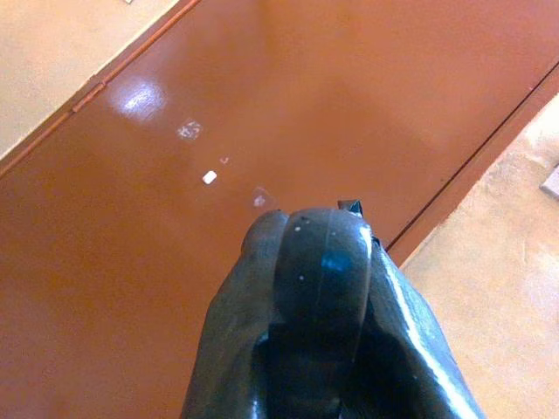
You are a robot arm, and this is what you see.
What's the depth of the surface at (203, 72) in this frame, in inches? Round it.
About 34 inches.
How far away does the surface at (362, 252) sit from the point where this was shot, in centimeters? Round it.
Roughly 6 centimeters from the viewpoint.
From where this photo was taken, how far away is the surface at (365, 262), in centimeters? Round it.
Approximately 6 centimeters.
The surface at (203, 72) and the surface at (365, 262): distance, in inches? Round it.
35 inches
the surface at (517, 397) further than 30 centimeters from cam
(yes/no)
Yes.
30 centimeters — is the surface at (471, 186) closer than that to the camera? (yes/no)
No.
